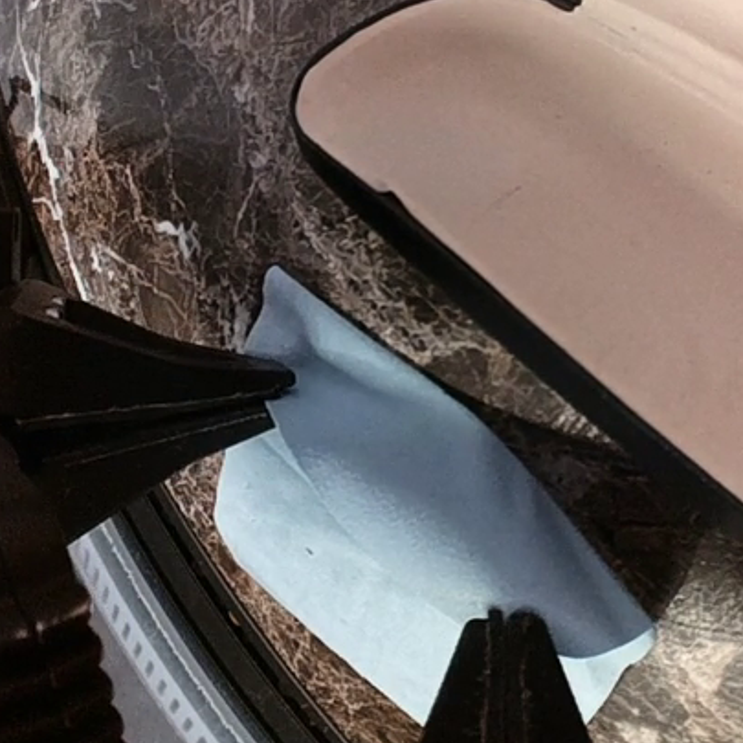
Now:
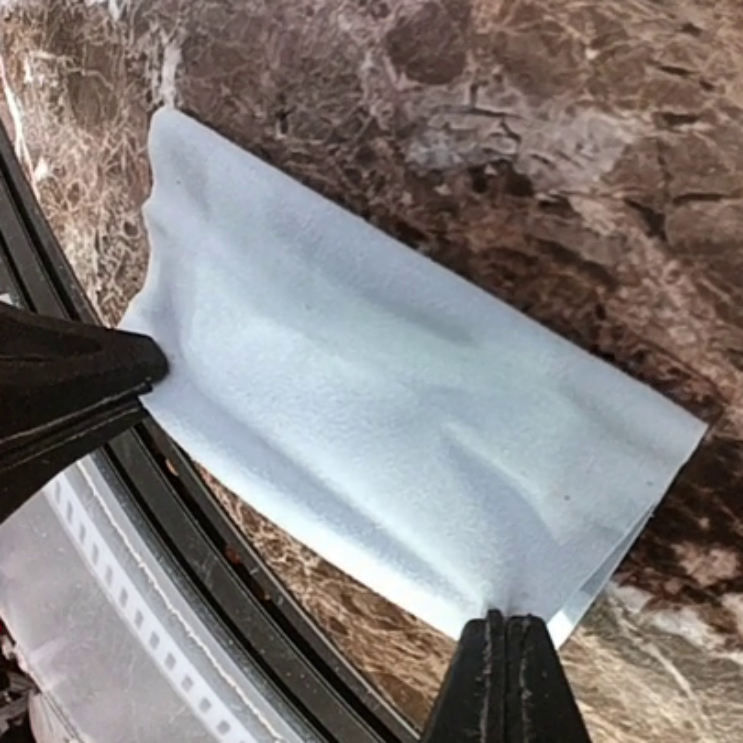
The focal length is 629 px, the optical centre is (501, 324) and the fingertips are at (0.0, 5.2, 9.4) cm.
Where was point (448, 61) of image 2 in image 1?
[472, 397]
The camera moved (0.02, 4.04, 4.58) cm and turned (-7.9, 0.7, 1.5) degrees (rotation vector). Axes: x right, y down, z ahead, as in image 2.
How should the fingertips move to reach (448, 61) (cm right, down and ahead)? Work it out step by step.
Same point in image 1: (472, 397)
Lens distortion: significant, but it mostly cancels in the depth
Without the rotation = (472, 397) rotated by (7.9, -0.7, -1.5) degrees = (465, 311)
Parallax in y = 311 - 61 = 250 px
Pixels from centre = 311 - 324 = -13 px
Depth = (focal length * move down - pixels from centre * move ahead) / parallax = (629 * 4.04 - (-13) * 4.58) / 250 = (2541.16 - (-59.54)) / 250 = 2600.7 / 250 = 10.4 cm
Right of the camera: about -0.9 cm
Down from the camera: about -4.6 cm
Offset = (right, down, depth) - fingertips = (-0.9, -4.6, 10.4) - (0.0, 5.2, 9.4) = (-0.9, -9.8, 1.0) cm
Would the fingertips close on that exact spot? no
